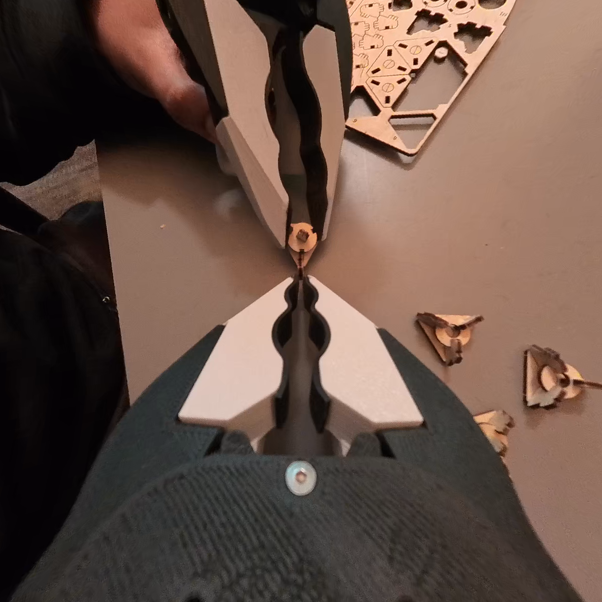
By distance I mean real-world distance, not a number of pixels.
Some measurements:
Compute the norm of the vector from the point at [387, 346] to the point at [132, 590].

77 mm

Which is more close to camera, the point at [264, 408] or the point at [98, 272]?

the point at [264, 408]

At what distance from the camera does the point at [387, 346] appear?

86 mm

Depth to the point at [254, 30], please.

108 mm

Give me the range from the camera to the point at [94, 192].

1113 mm

